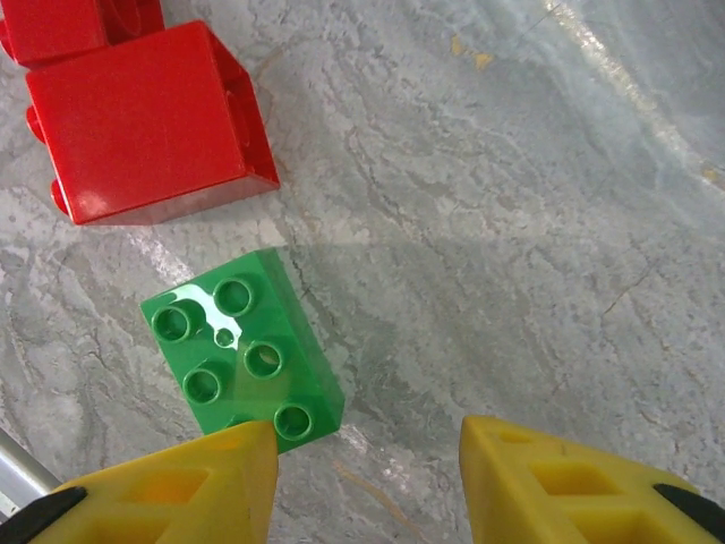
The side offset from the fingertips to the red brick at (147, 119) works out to 4cm left.
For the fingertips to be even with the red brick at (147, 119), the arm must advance 2cm.
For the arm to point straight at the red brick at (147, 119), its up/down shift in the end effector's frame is 6cm up.
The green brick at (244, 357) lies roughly 3cm from the fingertips.
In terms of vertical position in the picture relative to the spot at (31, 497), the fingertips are further up.
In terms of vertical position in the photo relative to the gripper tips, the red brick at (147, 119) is further up.
